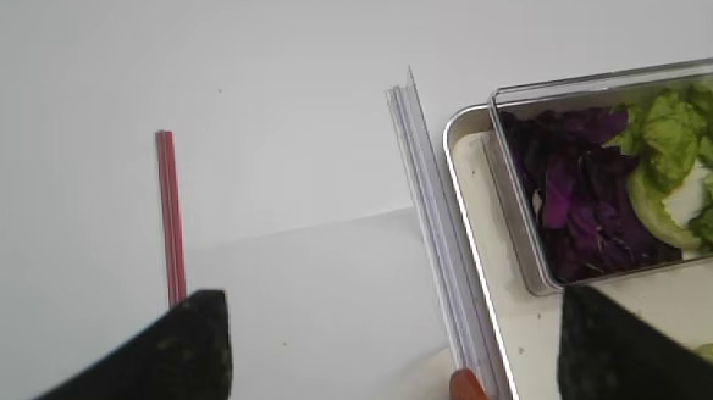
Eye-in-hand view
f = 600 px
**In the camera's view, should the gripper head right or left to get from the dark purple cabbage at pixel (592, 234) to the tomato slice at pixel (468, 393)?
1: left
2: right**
1

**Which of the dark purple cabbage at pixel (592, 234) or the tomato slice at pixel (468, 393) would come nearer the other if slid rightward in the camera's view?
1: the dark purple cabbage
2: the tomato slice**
2

